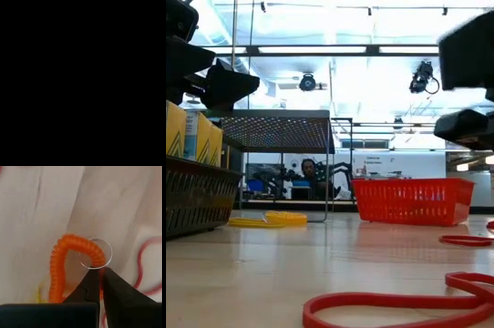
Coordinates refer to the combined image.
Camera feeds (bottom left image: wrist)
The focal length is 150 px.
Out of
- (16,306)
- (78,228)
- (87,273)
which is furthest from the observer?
(78,228)

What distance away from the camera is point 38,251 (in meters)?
0.112

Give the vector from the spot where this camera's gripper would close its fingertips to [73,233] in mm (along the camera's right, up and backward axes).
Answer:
(-22, 29, -4)

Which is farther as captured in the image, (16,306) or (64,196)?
(64,196)

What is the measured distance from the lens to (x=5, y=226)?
0.356 ft

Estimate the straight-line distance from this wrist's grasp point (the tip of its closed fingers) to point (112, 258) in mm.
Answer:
15

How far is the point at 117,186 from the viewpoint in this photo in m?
0.111

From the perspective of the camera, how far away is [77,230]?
0.368 feet

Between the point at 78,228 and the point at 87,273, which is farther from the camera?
the point at 78,228

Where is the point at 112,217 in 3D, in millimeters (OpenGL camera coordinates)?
(25, 23, -113)

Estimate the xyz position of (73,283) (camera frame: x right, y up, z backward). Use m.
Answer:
(-0.006, -0.029, -0.115)

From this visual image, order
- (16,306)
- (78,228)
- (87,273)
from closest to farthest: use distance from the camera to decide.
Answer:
1. (16,306)
2. (87,273)
3. (78,228)

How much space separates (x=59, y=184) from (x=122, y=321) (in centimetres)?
9.7

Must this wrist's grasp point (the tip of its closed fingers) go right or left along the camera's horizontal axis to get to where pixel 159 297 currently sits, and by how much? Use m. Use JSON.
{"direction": "right", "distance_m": 0.051}

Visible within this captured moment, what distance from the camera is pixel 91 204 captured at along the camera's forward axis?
11.1 cm

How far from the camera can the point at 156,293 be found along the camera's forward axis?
0.121 metres

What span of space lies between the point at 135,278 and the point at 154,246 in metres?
0.031

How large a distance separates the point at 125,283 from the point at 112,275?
0.52 inches

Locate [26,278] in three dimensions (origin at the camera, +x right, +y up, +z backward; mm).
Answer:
(-41, -24, -113)

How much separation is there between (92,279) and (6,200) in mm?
82

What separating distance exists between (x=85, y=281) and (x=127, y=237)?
0.186 ft

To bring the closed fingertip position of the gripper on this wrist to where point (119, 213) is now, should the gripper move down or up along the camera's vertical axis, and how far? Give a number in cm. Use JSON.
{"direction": "up", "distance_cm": 4.5}

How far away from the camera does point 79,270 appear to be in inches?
4.52

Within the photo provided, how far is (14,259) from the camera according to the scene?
0.111m

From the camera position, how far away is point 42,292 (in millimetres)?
115

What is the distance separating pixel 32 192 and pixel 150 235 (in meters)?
0.098
